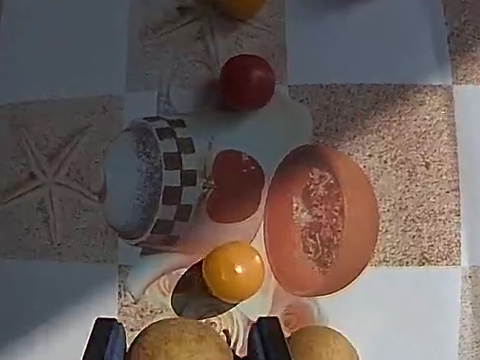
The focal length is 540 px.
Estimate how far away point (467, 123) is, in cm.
17.6
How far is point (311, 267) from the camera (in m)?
0.184
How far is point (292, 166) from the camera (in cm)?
19.0
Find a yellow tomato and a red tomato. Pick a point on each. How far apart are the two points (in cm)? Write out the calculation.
Yellow tomato: at (233, 268), depth ≈ 17.5 cm
Red tomato: at (247, 79), depth ≈ 18.1 cm
Difference across the image ≈ 6.4 cm
Depth difference = 18.1 - 17.5 = 0.6 cm
Distance = √(difference across the image² + depth difference²) = √(6.4² + 0.6²) = 6.4 cm
